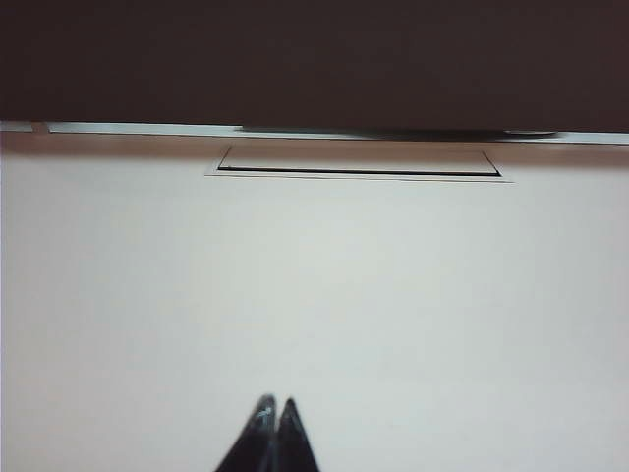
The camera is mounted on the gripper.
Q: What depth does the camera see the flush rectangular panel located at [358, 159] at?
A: 63.7 cm
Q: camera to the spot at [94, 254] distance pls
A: 42.3 cm
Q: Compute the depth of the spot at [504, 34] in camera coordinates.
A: 60.5 cm
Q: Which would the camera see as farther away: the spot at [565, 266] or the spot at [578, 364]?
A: the spot at [565, 266]
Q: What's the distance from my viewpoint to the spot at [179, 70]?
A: 64.7 cm
